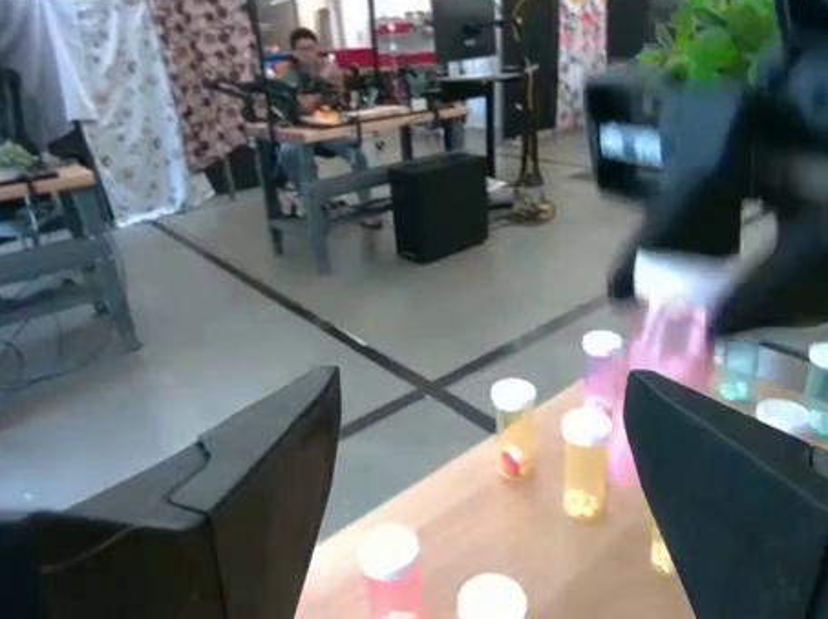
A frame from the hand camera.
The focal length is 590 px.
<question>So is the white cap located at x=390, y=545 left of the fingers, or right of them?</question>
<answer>Should be left.</answer>
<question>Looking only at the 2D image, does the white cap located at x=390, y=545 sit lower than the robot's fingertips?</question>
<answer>Yep.</answer>
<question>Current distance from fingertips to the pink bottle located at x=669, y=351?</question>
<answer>I'd put it at 2.8 in.</answer>
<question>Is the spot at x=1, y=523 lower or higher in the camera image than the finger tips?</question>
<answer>In the camera image, the spot at x=1, y=523 appears lower than the finger tips.</answer>
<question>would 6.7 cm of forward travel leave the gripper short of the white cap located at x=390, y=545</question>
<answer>Yep</answer>
